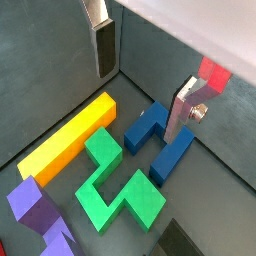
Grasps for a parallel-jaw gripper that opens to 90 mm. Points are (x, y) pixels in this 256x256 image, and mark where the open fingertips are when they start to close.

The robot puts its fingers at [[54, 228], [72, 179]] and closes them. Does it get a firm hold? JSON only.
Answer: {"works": false, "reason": "misses"}

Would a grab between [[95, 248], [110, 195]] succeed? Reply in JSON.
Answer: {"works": true}

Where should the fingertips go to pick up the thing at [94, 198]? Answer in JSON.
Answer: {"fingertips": [[83, 223], [106, 195]]}

